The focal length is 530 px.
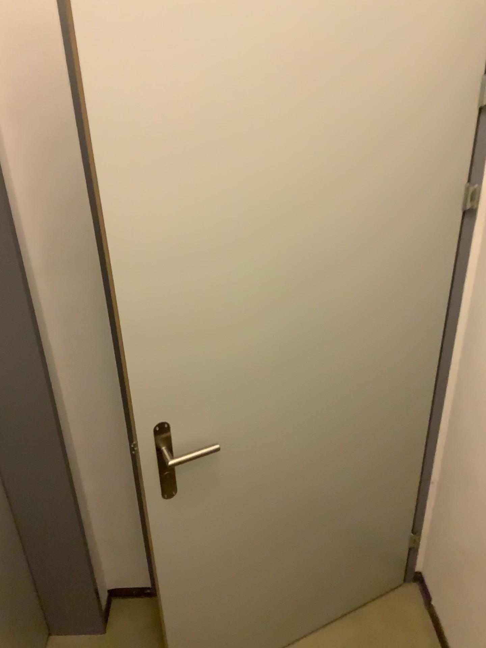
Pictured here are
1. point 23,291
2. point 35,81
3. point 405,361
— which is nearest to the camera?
point 35,81

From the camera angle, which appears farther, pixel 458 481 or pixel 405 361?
pixel 458 481

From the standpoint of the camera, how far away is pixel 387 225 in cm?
130

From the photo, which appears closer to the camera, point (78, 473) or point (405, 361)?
point (405, 361)

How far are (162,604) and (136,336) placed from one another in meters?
0.84

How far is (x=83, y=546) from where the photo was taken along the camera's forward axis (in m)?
1.71

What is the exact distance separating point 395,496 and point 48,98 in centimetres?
156

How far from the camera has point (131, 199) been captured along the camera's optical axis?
3.25 ft

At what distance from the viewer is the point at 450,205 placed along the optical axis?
4.50ft

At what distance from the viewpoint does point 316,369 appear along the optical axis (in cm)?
138

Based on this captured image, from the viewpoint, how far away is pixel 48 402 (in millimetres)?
1460

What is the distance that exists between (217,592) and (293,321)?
87 centimetres

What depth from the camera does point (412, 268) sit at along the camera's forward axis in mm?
1402

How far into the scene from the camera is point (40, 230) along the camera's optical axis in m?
1.35

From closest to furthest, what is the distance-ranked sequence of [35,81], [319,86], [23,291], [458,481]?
[319,86] → [35,81] → [23,291] → [458,481]

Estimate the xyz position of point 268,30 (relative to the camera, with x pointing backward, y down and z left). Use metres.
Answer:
(-0.98, -0.53, -0.05)

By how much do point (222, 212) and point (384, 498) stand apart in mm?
1180

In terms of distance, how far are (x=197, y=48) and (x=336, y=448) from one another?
1104 mm

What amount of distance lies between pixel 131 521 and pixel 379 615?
959mm

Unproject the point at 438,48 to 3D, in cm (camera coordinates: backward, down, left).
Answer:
(-117, -59, -43)

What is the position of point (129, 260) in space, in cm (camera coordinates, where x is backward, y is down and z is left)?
(-103, -11, 22)

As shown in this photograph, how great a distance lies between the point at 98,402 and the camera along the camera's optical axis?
5.38ft

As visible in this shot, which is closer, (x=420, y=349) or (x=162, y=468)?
(x=162, y=468)
